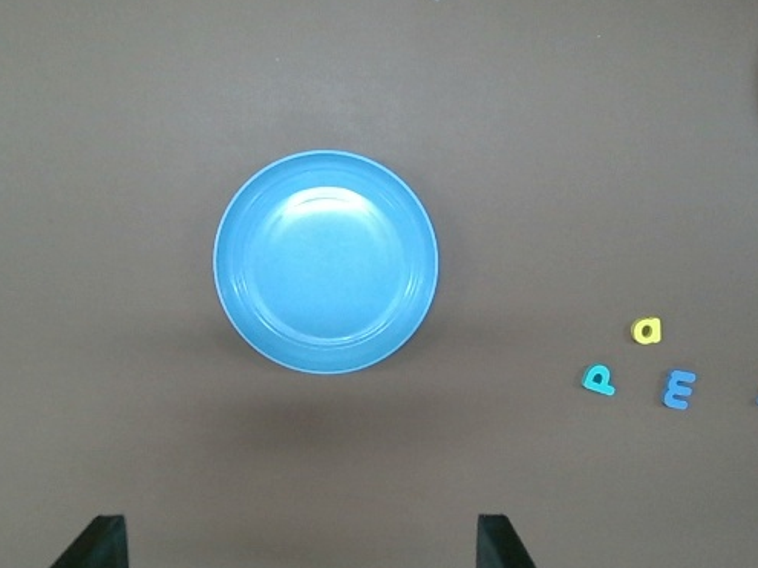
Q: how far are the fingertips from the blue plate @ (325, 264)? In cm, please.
About 39.2 centimetres
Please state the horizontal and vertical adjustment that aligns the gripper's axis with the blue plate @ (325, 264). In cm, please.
Left 0.5 centimetres, up 6.5 centimetres
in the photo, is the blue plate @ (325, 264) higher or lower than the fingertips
Higher
